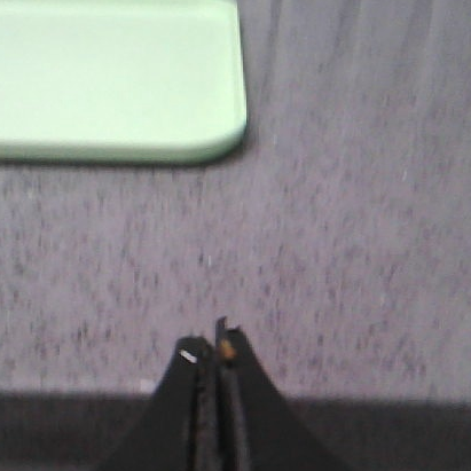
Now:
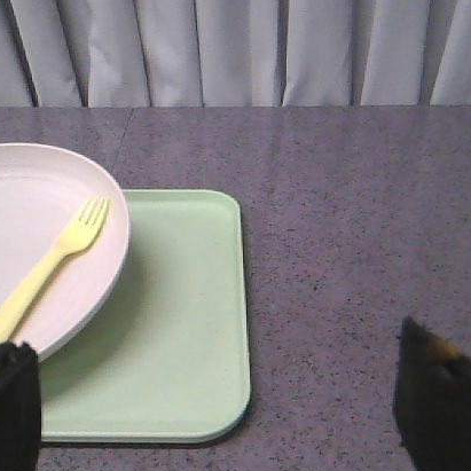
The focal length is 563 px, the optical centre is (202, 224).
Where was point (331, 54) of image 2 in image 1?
out of view
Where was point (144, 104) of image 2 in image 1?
out of view
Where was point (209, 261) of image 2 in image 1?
[203, 49]
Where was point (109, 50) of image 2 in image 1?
out of view
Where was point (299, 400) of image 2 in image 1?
[302, 139]
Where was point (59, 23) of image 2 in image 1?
out of view
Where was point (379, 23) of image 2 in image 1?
out of view
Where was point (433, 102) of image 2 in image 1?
out of view
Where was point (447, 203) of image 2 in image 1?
[464, 18]
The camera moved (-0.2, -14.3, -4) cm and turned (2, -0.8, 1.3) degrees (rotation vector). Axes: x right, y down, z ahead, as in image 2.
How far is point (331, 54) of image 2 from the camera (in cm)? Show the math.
Match in image 1: out of view, so can't triangulate
Depth by eye ≈ 71.2 cm
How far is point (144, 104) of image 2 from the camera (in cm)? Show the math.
Match in image 1: out of view, so can't triangulate
Depth by eye ≈ 75.4 cm
